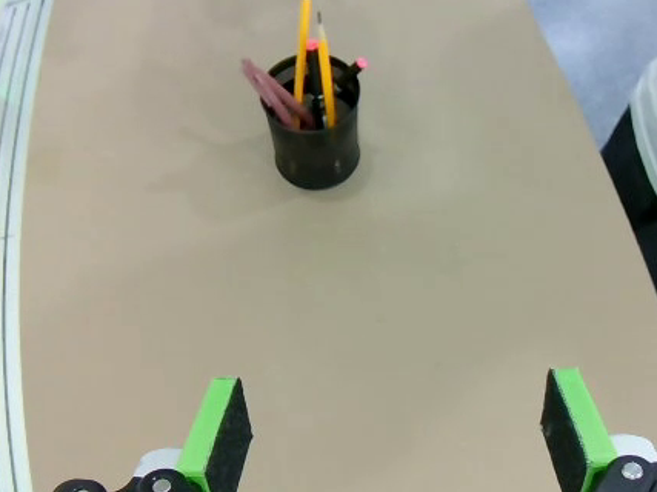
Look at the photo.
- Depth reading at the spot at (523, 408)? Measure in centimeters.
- Close to 43.5 cm.
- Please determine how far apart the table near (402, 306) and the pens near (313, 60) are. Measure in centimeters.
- About 22.5 cm, straight-line.
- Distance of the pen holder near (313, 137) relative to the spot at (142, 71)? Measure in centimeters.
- Roughly 26.9 cm in a straight line.
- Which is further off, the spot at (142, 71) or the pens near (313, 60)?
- The farther one is the spot at (142, 71).
